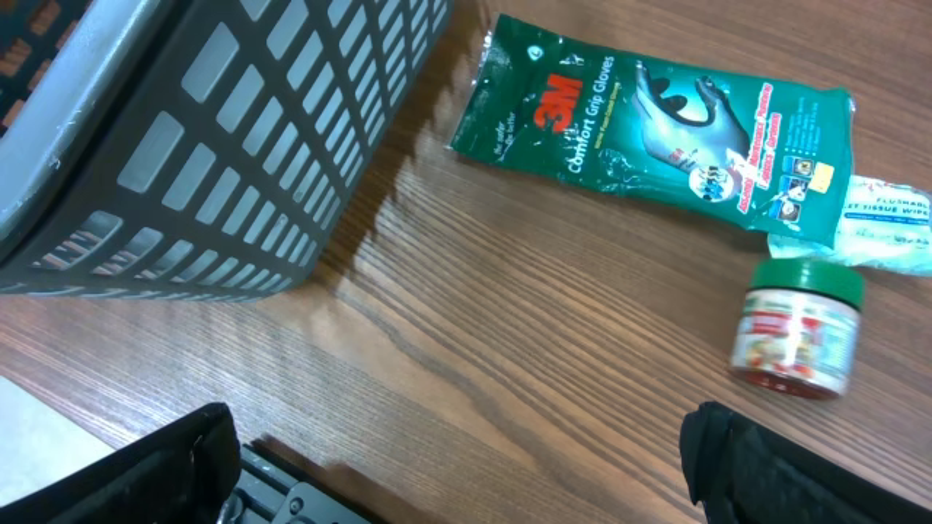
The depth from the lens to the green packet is 36.7 cm.
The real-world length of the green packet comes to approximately 29.4 cm.
